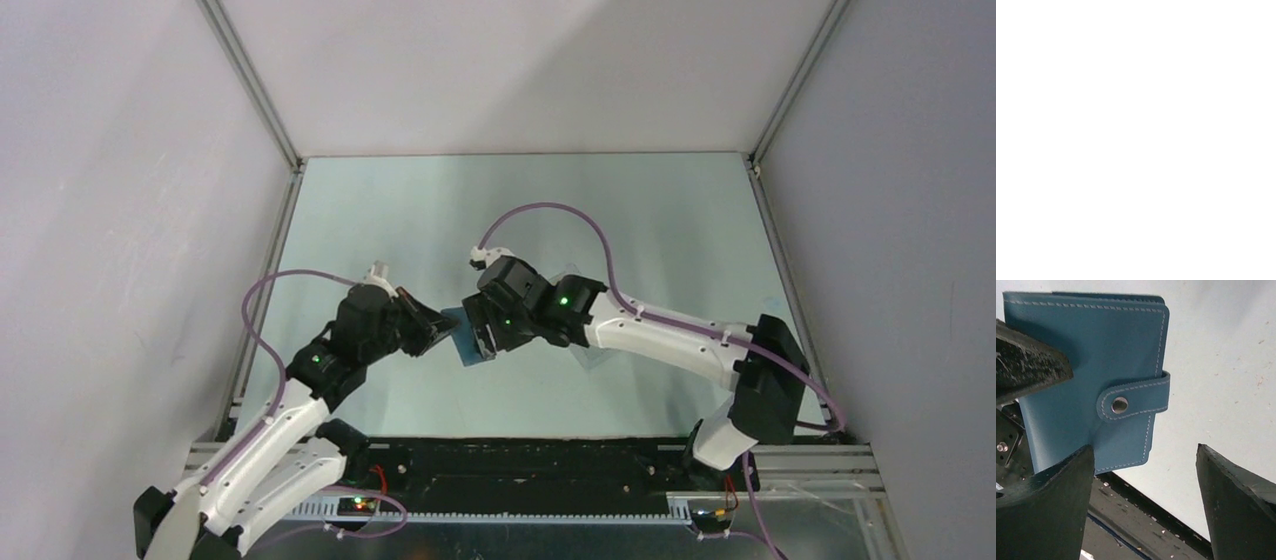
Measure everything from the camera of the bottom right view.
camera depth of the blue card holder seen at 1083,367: 12.5 centimetres
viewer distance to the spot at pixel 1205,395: 26.5 centimetres
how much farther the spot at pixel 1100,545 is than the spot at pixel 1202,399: 8.9 centimetres
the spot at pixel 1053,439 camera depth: 13.4 centimetres
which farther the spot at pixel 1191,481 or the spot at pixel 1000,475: the spot at pixel 1000,475
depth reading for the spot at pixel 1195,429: 27.8 centimetres
